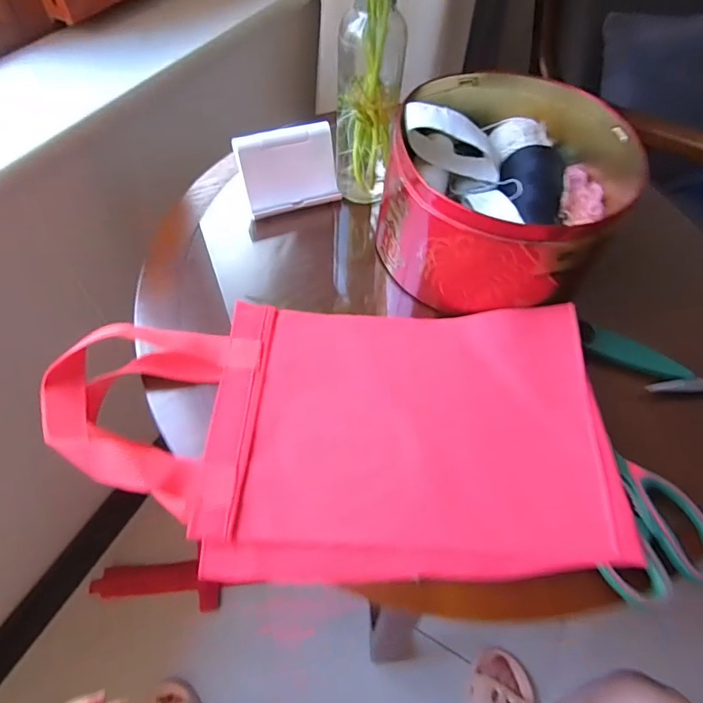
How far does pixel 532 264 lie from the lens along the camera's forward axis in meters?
0.356

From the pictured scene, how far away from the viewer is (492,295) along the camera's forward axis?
392 millimetres

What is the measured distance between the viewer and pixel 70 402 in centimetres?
35.9

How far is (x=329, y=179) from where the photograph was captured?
495 mm

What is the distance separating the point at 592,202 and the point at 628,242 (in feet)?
0.567

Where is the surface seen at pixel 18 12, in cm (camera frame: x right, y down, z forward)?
(-35.5, -36.2, 50.9)

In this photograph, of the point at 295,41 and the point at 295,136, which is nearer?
the point at 295,136

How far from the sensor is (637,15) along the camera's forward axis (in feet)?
2.460

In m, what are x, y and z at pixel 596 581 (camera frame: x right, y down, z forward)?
(0.163, 0.153, 0.318)

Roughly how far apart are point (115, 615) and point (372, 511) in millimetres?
697

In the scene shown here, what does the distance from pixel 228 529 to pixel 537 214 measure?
1.127 ft

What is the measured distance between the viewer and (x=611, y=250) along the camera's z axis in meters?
0.596

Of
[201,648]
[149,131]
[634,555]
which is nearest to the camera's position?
[634,555]

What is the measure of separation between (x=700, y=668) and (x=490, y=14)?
1.443 metres

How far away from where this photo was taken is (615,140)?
0.422 meters

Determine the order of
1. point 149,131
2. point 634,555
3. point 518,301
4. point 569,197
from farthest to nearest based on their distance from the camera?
point 149,131, point 569,197, point 518,301, point 634,555

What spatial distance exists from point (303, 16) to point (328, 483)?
65.0cm

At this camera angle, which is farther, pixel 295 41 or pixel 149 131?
pixel 295 41

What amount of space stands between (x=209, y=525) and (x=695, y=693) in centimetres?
135.6

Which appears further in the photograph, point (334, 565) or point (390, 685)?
point (390, 685)

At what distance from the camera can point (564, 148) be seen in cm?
48.7

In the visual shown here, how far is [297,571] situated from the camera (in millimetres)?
319

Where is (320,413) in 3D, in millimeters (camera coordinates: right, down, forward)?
(-24, 48, 370)
